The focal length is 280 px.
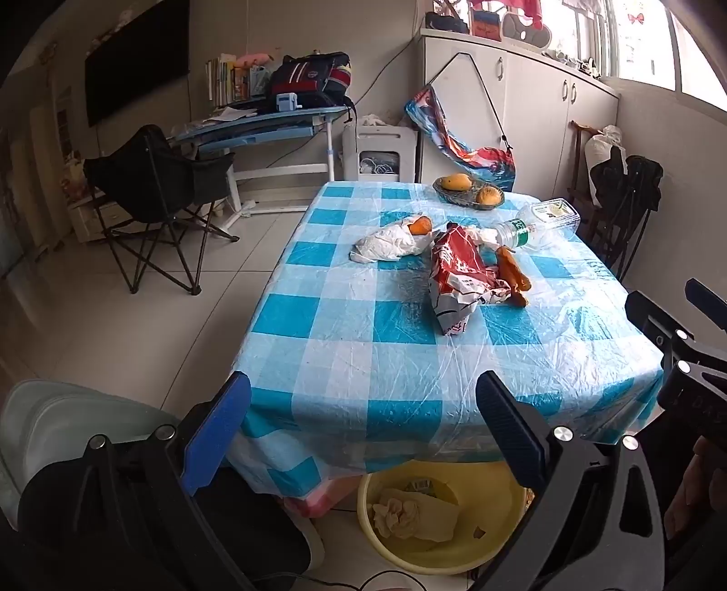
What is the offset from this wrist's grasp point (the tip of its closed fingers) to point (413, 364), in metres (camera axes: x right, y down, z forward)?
(0.042, 0.021, 0.087)

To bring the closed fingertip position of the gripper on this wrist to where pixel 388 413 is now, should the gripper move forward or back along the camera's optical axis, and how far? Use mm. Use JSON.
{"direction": "forward", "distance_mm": 56}

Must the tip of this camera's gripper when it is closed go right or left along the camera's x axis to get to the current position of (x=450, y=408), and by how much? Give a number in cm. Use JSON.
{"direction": "right", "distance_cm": 6.5}

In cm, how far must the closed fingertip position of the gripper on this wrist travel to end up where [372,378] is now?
8.3

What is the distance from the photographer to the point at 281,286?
29.7cm

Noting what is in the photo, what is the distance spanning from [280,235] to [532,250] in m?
1.19

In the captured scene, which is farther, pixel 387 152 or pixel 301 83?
pixel 387 152

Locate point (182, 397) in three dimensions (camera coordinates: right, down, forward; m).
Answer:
(-0.510, 0.292, 0.644)

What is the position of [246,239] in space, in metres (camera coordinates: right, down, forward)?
(-0.570, -0.275, 1.297)

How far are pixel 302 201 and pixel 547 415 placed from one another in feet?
5.36

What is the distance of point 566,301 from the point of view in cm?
27.0

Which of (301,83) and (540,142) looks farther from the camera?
(540,142)

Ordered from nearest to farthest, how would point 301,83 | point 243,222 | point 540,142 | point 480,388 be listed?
point 480,388, point 301,83, point 540,142, point 243,222

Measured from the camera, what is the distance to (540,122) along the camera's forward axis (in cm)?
101.1

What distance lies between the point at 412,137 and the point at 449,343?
124.3cm

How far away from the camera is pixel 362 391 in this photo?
0.20 meters

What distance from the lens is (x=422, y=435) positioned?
197 millimetres

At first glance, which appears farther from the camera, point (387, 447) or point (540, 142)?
point (540, 142)

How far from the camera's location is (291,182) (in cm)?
155.5

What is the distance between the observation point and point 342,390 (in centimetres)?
19.9

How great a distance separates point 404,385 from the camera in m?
0.20

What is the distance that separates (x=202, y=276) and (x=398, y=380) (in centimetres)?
113.0

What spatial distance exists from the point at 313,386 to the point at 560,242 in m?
0.44

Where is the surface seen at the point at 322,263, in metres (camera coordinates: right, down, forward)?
(-0.046, -0.037, 0.332)

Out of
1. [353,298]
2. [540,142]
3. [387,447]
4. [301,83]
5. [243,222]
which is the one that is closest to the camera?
[387,447]

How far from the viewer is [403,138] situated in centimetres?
118.0

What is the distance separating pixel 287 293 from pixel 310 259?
0.223ft
